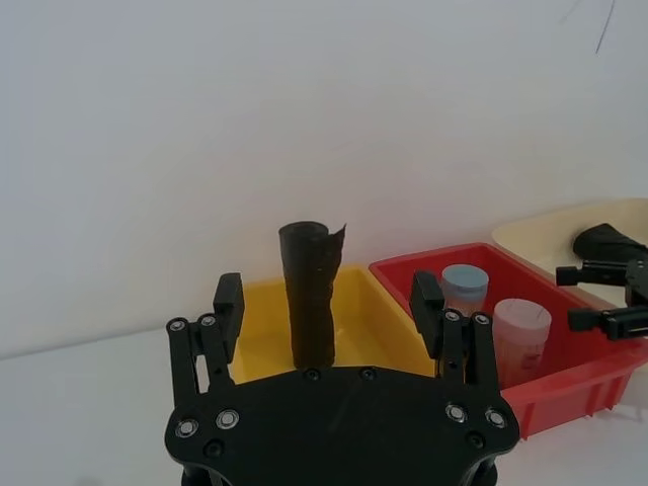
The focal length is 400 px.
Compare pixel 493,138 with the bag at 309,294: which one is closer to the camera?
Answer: The bag at 309,294
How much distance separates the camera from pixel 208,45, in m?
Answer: 0.420 m
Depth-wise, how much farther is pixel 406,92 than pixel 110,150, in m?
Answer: 0.067 m
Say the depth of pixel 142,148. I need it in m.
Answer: 0.443 m
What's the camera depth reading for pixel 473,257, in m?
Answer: 0.547 m
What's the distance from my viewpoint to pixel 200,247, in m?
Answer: 0.506 m
